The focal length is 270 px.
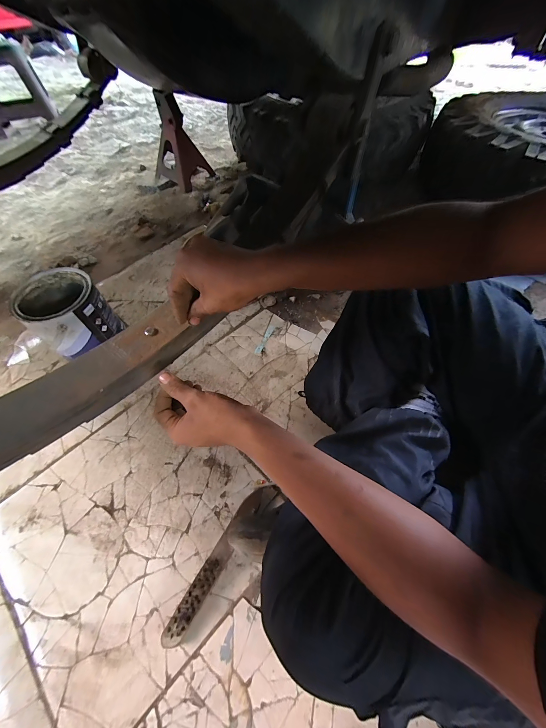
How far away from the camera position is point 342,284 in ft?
1.03

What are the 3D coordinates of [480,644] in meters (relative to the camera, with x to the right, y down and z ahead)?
(0.144, 0.195, 0.187)

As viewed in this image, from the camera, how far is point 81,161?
110.9cm

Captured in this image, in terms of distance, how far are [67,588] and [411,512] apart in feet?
1.69

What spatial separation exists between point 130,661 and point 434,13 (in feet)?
3.63

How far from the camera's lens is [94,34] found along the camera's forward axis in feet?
1.22

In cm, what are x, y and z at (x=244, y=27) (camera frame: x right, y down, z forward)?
(-3.1, -36.9, 29.4)

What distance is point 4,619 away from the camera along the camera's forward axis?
38.8cm

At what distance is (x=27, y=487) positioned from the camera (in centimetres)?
48.0

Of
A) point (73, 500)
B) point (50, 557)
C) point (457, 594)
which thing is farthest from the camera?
point (73, 500)

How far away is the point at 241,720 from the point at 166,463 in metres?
0.35

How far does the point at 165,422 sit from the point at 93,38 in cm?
55.6

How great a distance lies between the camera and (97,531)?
1.480 ft

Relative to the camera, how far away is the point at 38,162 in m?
0.64

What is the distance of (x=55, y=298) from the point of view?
23.12 inches

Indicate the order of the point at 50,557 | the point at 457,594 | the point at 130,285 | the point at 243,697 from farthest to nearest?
1. the point at 130,285
2. the point at 50,557
3. the point at 243,697
4. the point at 457,594

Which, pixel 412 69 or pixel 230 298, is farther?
pixel 412 69

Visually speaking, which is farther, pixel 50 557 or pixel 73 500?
pixel 73 500

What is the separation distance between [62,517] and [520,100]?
1.67 m

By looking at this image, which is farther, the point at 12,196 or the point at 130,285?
the point at 12,196

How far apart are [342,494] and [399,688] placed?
0.15m

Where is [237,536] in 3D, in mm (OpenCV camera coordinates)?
(-50, 240, 373)

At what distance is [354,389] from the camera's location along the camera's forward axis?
1.487ft
